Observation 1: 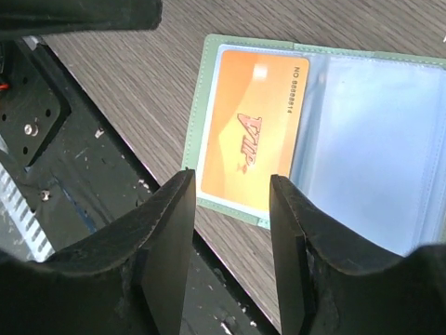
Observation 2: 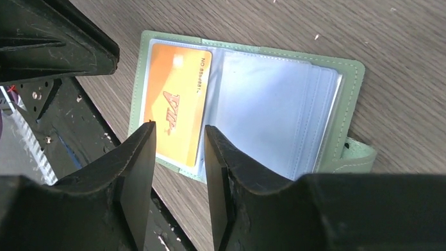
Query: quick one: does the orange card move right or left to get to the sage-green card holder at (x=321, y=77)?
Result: right
